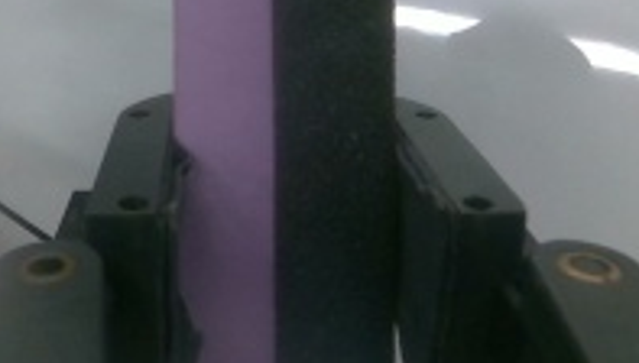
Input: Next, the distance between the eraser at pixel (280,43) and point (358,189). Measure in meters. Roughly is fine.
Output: Estimated: 0.02 meters.
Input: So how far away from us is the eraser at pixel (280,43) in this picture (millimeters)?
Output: Its depth is about 75 millimeters.
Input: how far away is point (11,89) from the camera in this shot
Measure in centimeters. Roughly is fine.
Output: 25 centimeters, roughly.
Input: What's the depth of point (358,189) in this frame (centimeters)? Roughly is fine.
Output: The camera is 8 centimeters from point (358,189).
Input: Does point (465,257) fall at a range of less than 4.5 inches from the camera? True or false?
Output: true
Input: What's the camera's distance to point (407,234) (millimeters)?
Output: Approximately 79 millimeters.
